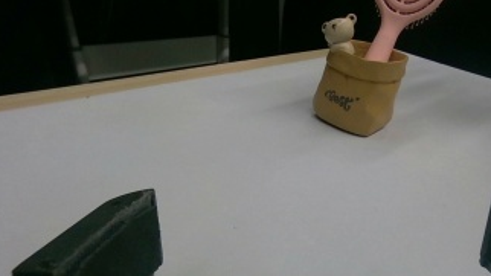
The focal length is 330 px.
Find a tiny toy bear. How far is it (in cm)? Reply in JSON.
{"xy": [337, 28], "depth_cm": 30.4}
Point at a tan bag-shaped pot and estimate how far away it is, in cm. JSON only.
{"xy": [357, 90], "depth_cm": 31.3}
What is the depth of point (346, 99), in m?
0.321
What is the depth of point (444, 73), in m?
0.596
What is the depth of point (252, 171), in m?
0.264
